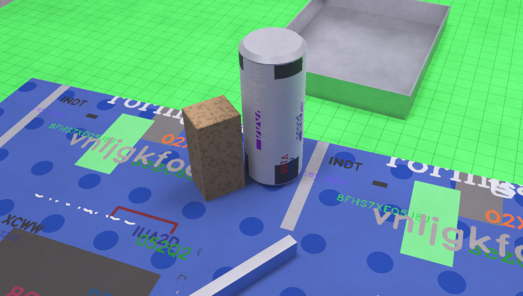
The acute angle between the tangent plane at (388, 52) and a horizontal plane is 0 degrees.
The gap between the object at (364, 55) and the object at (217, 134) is 5.4 inches.
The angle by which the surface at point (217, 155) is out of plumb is 0 degrees.
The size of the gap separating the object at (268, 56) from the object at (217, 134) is 0.3 inches.
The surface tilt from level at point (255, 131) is 90 degrees.
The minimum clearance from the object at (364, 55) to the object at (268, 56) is 3.8 inches.
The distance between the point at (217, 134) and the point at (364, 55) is 11.4 inches.
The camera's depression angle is 41 degrees.
